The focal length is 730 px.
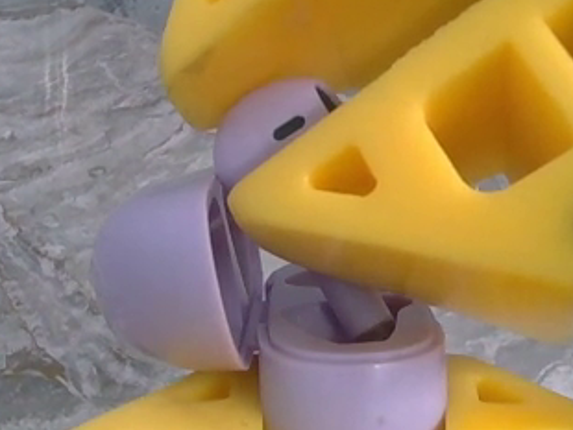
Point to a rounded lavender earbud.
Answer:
[276, 120]

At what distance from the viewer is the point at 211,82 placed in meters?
0.07

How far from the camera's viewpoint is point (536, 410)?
75 mm

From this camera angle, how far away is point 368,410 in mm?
69

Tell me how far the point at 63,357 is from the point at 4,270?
8.0cm

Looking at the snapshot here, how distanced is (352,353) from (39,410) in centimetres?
35.1

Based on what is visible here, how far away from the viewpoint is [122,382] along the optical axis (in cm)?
40.3

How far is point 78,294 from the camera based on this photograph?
45.0 cm

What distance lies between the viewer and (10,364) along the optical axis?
0.40 m

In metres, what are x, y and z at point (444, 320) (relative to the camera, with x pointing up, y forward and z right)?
(-0.067, 0.472, 0.102)

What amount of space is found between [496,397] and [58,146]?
0.53 m

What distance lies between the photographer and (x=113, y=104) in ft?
2.05

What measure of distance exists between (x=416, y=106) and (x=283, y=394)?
0.03 metres

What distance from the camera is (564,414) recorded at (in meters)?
0.07

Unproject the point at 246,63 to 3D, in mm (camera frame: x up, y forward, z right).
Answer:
(15, 70, -4)
